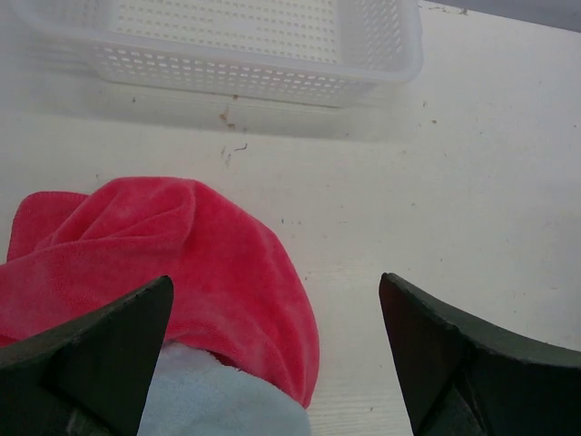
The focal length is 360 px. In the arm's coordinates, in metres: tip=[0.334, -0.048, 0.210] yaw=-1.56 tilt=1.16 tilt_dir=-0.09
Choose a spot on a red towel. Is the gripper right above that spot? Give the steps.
Red towel: pixel (82, 250)
Spot straight below the gripper: (241, 306)
Error right in the image ≈ -0.119 m
Error up in the image ≈ 0.035 m
Image right, in the arm's axes = (cos(yaw), sin(yaw)) = (cos(-1.56), sin(-1.56)) = (0.011, -1.000)
Image up, in the arm's axes = (-sin(yaw), cos(yaw)) = (1.000, 0.011)
Move = error right * image right + error up * image up = -0.119 * (0.011, -1.000) + 0.035 * (1.000, 0.011) = (0.034, 0.119) m
Target = tip + move = (0.334, -0.048) + (0.034, 0.119) = (0.368, 0.071) m
Length of the move = sqrt(0.034^2 + 0.119^2) = 0.124 m
Lined up (within 0.02 m)? 0.124 >= 0.02, so no
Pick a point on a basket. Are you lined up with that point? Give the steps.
Basket: pixel (310, 52)
Spot straight below the gripper: (241, 306)
Error right in the image ≈ 0.072 m
Error up in the image ≈ 0.308 m
Image right, in the arm's axes = (cos(yaw), sin(yaw)) = (cos(-1.56), sin(-1.56)) = (0.011, -1.000)
Image up, in the arm's axes = (-sin(yaw), cos(yaw)) = (1.000, 0.011)
Move = error right * image right + error up * image up = 0.072 * (0.011, -1.000) + 0.308 * (1.000, 0.011) = (0.309, -0.069) m
Target = tip + move = (0.334, -0.048) + (0.309, -0.069) = (0.643, -0.117) m
Length of the move = sqrt(0.309^2 + (-0.069)^2) = 0.317 m
Lined up (within 0.02 m)? 0.317 >= 0.02, so no
